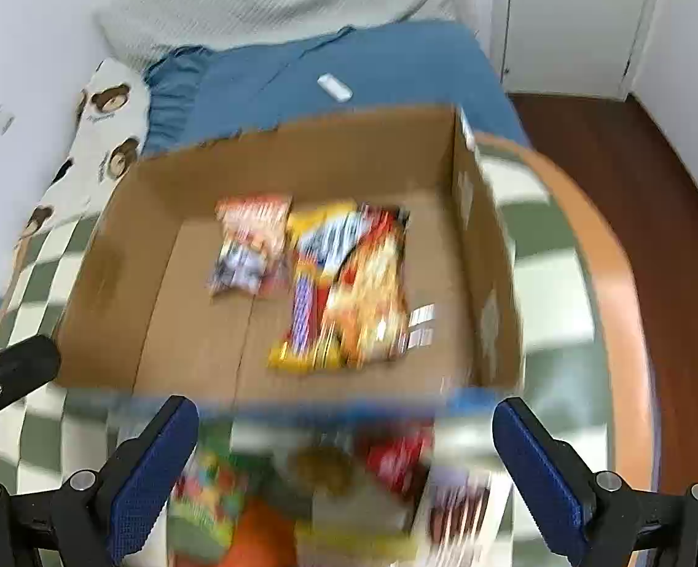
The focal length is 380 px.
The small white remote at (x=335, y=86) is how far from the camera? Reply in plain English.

Somewhere near 1075 mm.

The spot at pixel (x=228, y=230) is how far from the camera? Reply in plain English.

Somewhere near 356 mm.

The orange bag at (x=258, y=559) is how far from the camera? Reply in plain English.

Somewhere near 240 mm.

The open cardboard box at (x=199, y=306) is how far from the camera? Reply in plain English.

Somewhere near 350 mm.

